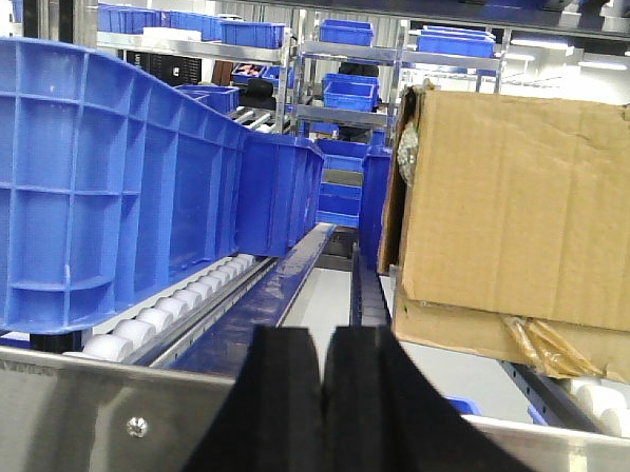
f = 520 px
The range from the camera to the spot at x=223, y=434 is 7.9 centimetres.
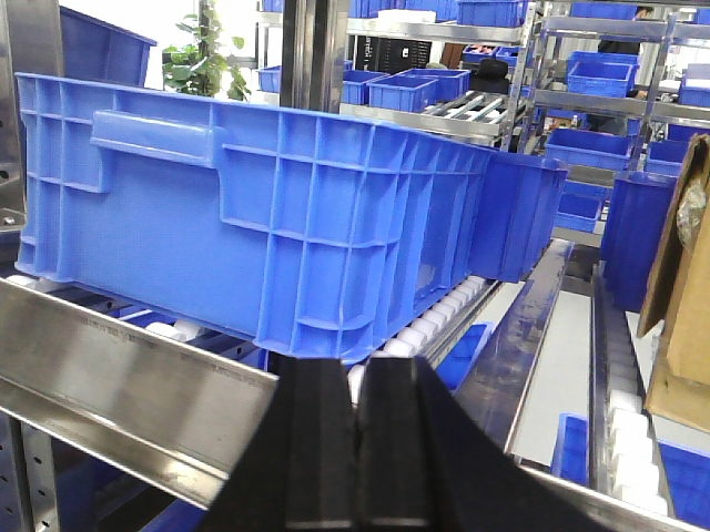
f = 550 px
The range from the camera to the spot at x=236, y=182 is 38.6 centimetres.
